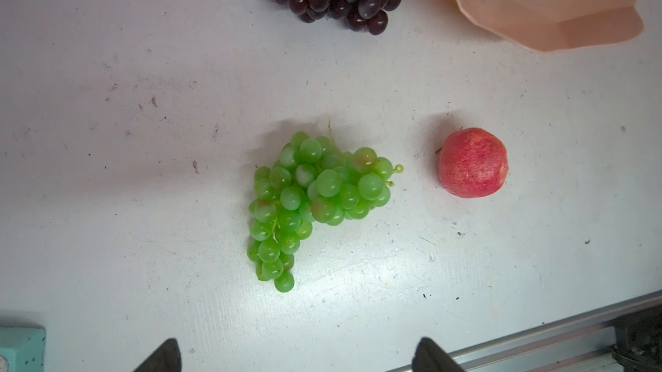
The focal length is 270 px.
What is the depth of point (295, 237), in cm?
22.7
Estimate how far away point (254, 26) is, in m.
0.246
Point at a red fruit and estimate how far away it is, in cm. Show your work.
Position in the image: (473, 153)
Edge pixels: (469, 128), (475, 197)
Apparent size = √((475 − 469)² + (197 − 128)²) = 69 px
Real size ≈ 5.9 cm
Depth = focal length × real size / apparent size = 270 × 5.9 / 69 = 23.1 cm
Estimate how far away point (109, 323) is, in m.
0.249
